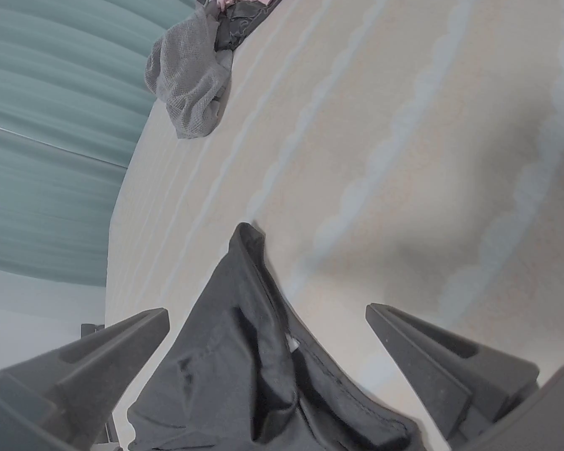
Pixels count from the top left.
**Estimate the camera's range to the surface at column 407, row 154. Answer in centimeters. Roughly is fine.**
11

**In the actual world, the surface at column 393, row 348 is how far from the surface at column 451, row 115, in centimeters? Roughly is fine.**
12

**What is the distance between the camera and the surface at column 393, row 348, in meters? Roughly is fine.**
0.07

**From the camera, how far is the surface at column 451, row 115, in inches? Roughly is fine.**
4

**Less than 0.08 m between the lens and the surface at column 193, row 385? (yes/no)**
no

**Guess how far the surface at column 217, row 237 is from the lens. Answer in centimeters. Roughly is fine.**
22

